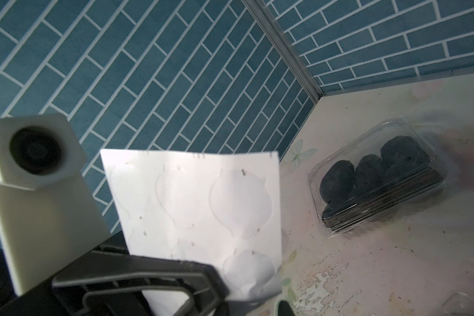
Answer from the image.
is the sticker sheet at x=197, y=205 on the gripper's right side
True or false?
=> false
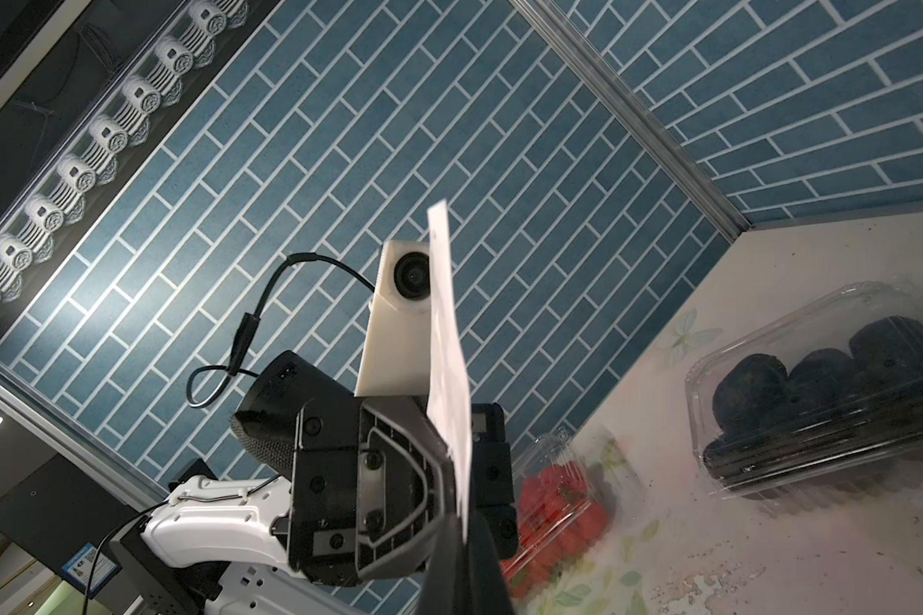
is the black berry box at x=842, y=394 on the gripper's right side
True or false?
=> true
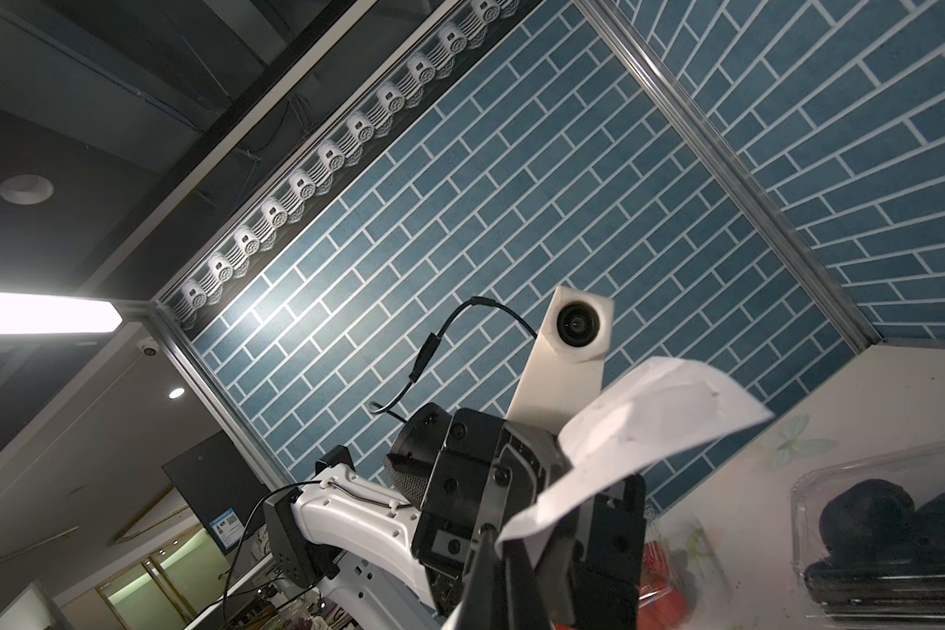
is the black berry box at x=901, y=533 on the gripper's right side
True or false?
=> true
